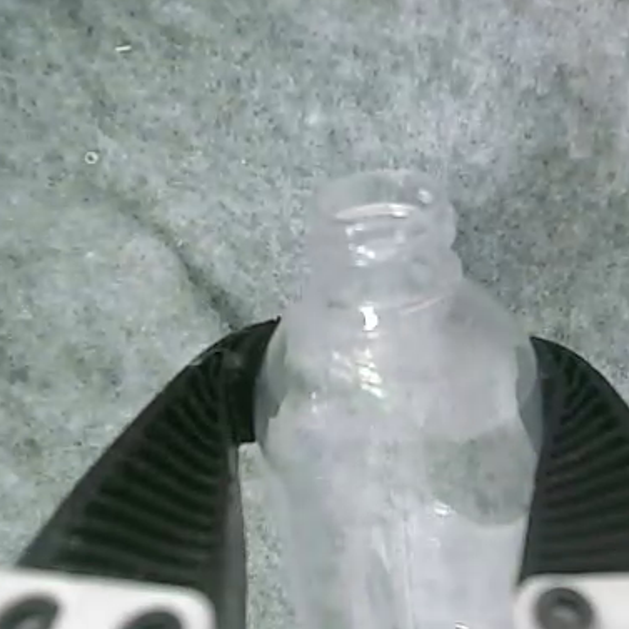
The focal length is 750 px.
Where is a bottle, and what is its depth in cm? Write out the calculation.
Position in the image: (399, 424)
Endpoints: (256, 402), (539, 402)
Size in pixels = 539 - 256 = 283 px
Actual size ~ 4.5 cm
Distance from the camera = focal length * actual size / size in pixels = 750 * 4.5 / 283 = 11.9 cm
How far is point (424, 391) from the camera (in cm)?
11.5
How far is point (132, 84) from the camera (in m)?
0.158
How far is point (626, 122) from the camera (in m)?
0.165
